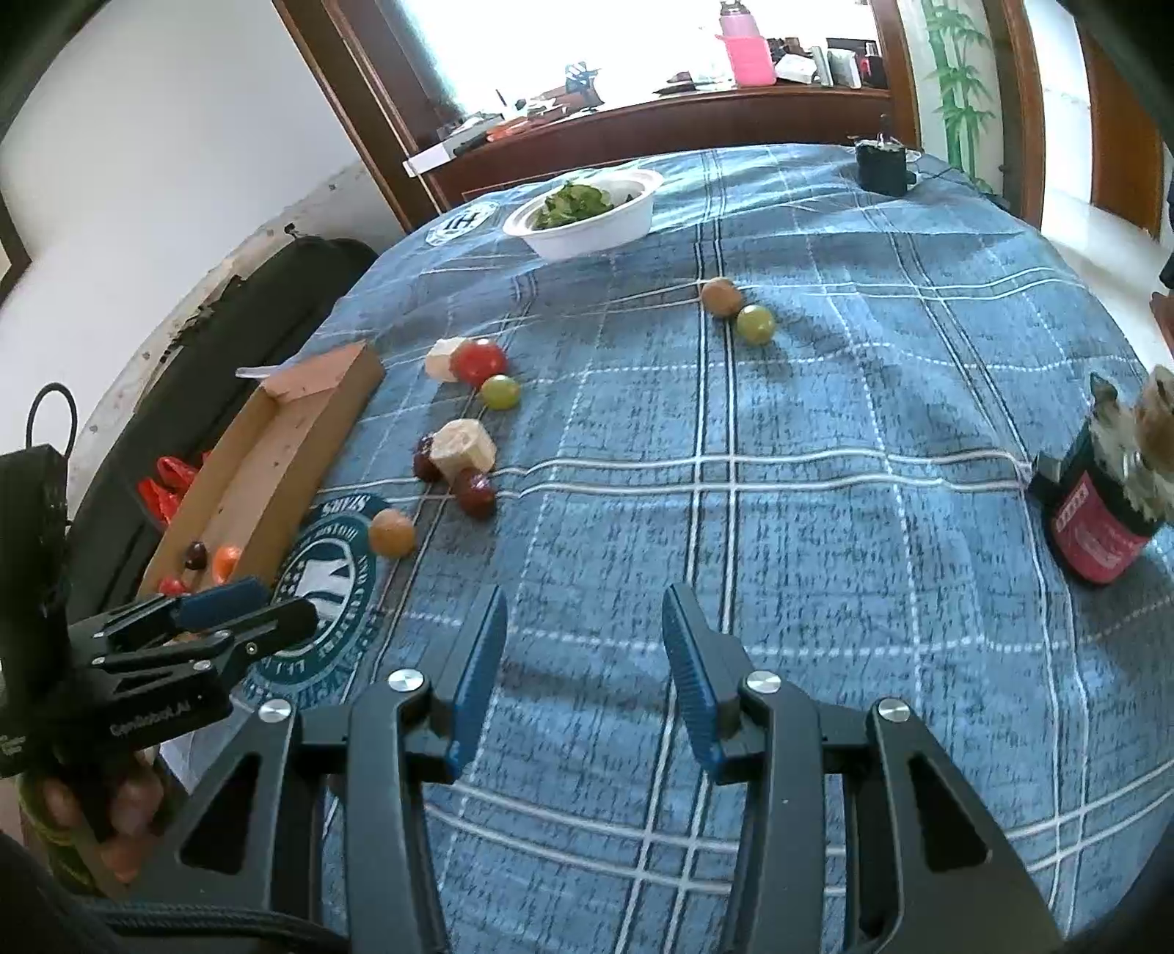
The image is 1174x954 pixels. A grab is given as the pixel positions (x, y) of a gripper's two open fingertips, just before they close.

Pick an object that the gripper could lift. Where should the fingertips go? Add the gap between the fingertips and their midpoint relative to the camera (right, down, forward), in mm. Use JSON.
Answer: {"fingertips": [[436, 484], [503, 460]], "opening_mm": 42, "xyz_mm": [-60, -6, 235]}

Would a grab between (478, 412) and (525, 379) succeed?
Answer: Yes

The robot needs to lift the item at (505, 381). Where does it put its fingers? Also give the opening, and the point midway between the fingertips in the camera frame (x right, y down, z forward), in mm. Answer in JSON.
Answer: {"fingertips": [[457, 421], [551, 374]], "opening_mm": 65, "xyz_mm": [-47, -52, 269]}

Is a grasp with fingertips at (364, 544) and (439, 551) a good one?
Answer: Yes

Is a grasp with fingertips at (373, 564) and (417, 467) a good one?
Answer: No

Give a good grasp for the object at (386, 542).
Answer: [[372, 578], [427, 509]]

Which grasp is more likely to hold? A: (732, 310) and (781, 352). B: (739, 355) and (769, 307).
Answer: B

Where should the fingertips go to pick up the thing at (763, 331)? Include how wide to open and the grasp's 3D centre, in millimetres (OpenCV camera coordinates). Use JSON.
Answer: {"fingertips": [[719, 332], [793, 328]], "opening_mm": 44, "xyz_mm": [98, -86, 231]}

